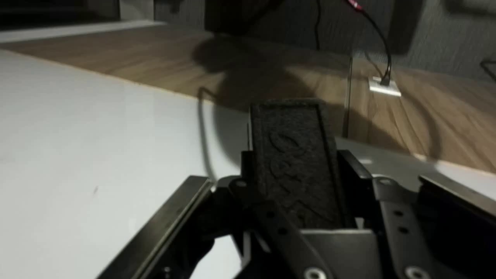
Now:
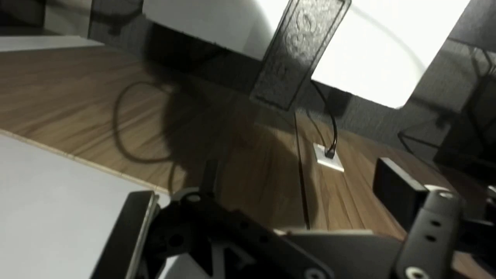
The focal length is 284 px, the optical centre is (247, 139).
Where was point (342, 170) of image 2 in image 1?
[399, 94]
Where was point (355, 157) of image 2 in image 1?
[419, 86]
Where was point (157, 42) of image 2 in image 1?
[211, 12]
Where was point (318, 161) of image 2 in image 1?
[371, 88]
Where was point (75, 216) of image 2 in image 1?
[139, 113]
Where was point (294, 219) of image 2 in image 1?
[333, 122]
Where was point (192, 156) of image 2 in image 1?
[237, 84]
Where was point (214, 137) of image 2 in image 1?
[261, 73]
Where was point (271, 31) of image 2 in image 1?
out of view
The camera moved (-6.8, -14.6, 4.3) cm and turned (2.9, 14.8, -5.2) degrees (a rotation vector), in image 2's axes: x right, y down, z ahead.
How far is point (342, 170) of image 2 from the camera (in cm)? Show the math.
In image 1: (399, 94)
Lens distortion: small
With the camera's turn undone = (399, 94) rotated by (-2.9, -14.8, 5.2) degrees = (316, 122)
Shift in y = 122 - 170 = -48 px
Pixels from centre = 122 - 139 = -17 px
Depth = (focal length * move down - pixels from centre * move ahead) / shift = (284 * (-14.6) - (-17) * 4.3) / (-48) = (-4146.4 - (-73.1)) / (-48) = -4073.3 / (-48) = 84.9 cm
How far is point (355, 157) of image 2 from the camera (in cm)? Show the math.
In image 1: (419, 86)
Lens distortion: small
With the camera's turn undone = (419, 86) rotated by (-2.9, -14.8, 5.2) degrees = (333, 117)
Shift in y = 117 - 157 = -40 px
Pixels from centre = 117 - 139 = -22 px
Depth = (focal length * move down - pixels from centre * move ahead) / shift = (284 * (-14.6) - (-22) * 4.3) / (-40) = (-4146.4 - (-94.6)) / (-40) = -4051.8 / (-40) = 101.3 cm
